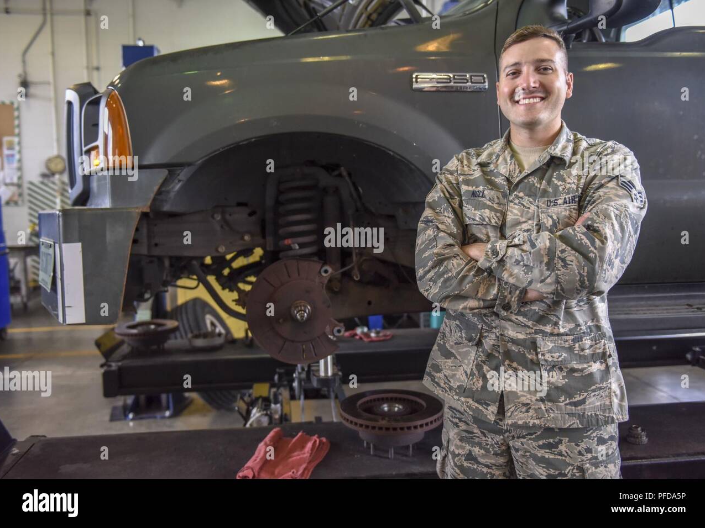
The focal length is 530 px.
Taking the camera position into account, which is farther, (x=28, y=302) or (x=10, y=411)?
(x=28, y=302)

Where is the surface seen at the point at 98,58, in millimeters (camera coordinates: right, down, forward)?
(-4453, -3596, 9348)

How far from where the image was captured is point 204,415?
3.84 meters

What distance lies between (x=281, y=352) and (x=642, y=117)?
6.12 feet

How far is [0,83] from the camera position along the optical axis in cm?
905

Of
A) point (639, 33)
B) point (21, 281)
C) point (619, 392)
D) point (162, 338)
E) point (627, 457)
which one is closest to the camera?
point (619, 392)

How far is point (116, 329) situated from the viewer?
132 inches

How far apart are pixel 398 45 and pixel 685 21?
1437 millimetres

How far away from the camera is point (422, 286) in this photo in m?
1.51

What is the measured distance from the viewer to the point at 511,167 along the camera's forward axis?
5.06 feet

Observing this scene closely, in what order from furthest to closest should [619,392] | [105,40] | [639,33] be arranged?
[105,40] > [639,33] > [619,392]

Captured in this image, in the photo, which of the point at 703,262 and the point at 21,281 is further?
the point at 21,281

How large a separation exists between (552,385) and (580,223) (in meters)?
0.44

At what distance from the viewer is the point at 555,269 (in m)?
1.28

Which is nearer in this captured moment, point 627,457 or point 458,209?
point 458,209

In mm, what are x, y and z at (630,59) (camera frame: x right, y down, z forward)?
(1186, -873, 2270)

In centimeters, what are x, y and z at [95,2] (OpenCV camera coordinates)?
(-449, -457, 932)

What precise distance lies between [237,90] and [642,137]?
67.1 inches

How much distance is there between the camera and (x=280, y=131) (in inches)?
78.8

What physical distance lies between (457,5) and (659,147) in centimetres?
116

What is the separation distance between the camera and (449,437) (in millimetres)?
1603

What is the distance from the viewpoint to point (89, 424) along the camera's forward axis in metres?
3.62
